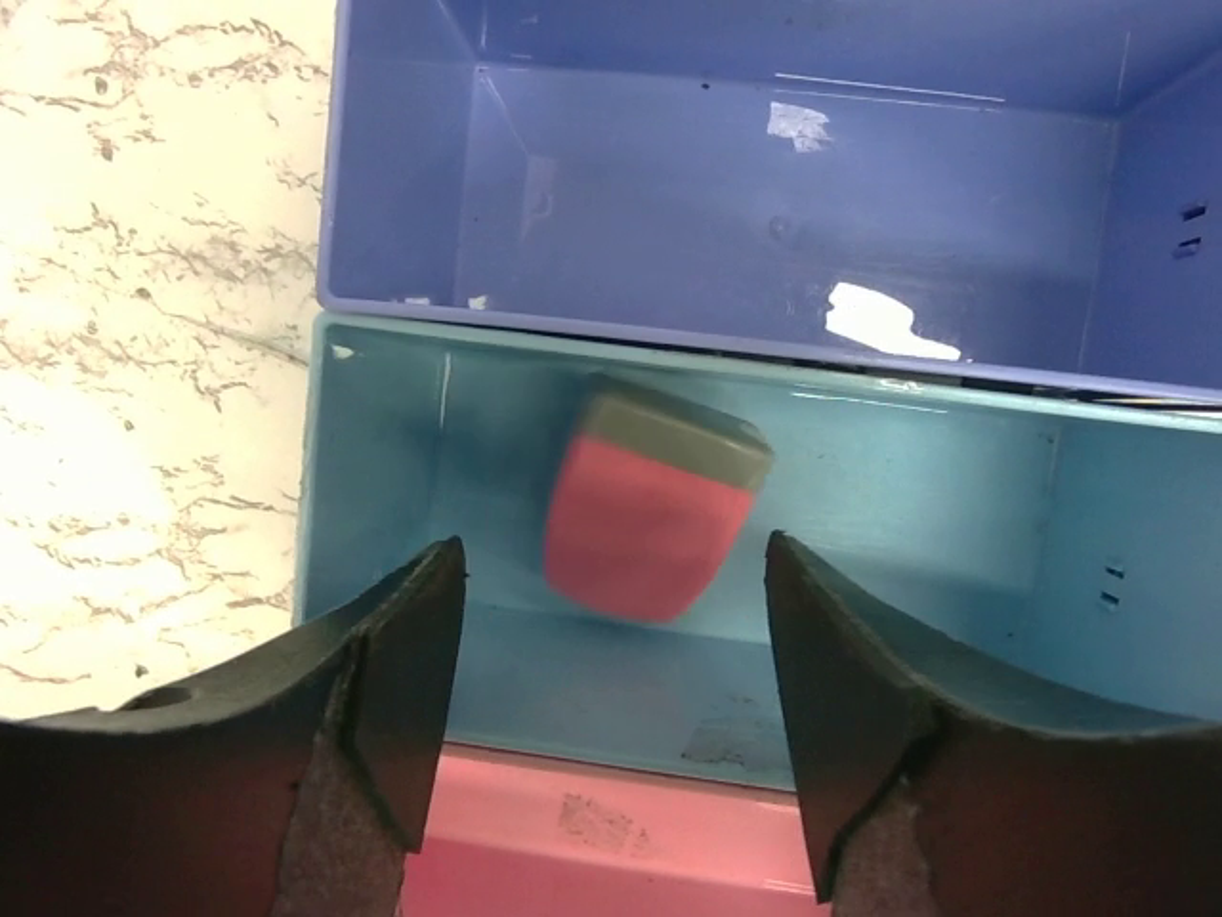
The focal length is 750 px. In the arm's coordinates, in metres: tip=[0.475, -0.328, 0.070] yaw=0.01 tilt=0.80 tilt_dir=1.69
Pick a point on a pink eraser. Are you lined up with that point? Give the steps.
Pink eraser: at (663, 472)
Where the gripper would land, going straight down: (626, 533)
Offset right in the picture ≈ 0.008 m
Offset up in the picture ≈ 0.014 m
Picture right, in the arm's axes = (cos(yaw), sin(yaw)) = (cos(0.01), sin(0.01)) = (1.000, 0.010)
Picture up, in the arm's axes = (-sin(yaw), cos(yaw)) = (-0.010, 1.000)
Move = offset right × picture right + offset up × picture up = 0.008 × (1.000, 0.010) + 0.014 × (-0.010, 1.000) = (0.008, 0.014) m
New position = tip + move = (0.475, -0.328) + (0.008, 0.014) = (0.483, -0.314) m
Length of the move = √(0.008² + 0.014²) = 0.016 m
Lined up (within 0.02 m)? 0.016 < 0.02, so yes
